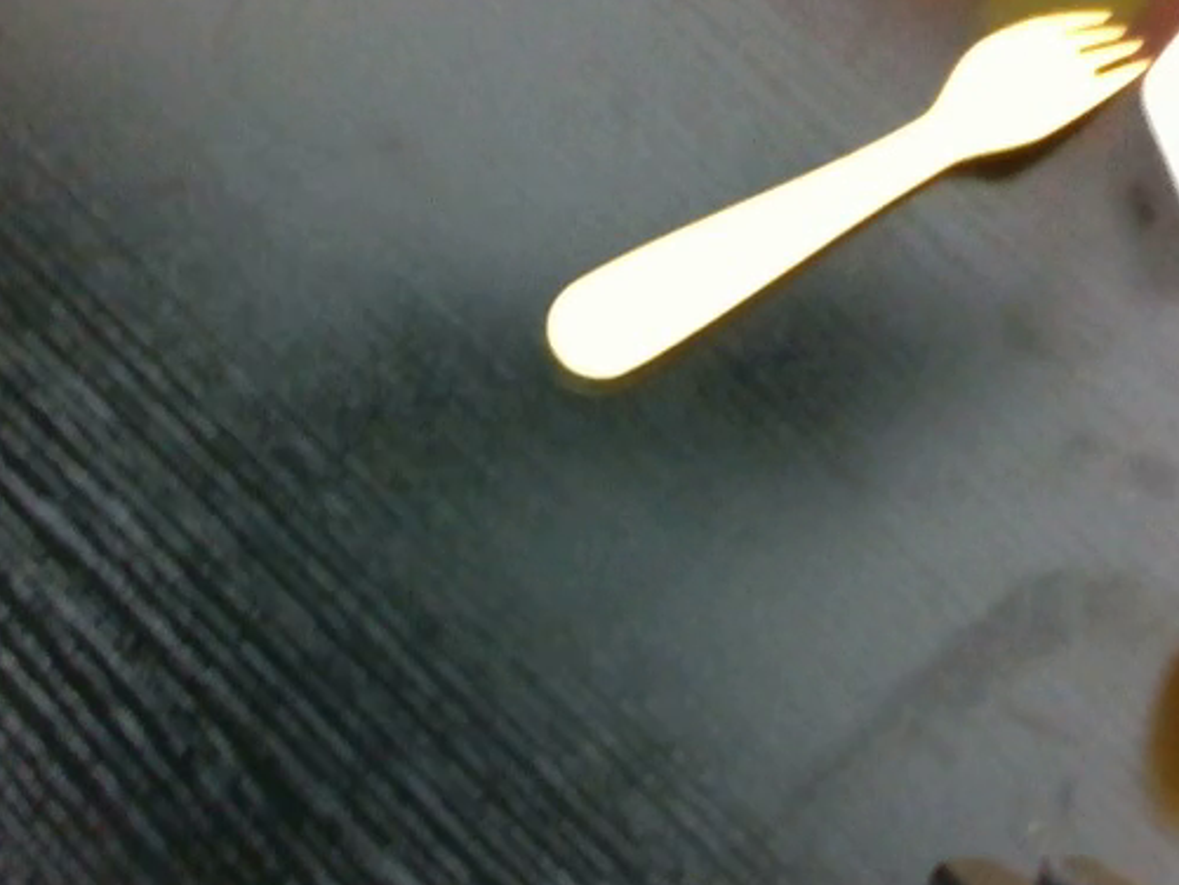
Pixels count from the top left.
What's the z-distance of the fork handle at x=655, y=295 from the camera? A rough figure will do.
Roughly 32cm

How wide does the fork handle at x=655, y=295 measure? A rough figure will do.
Roughly 2cm

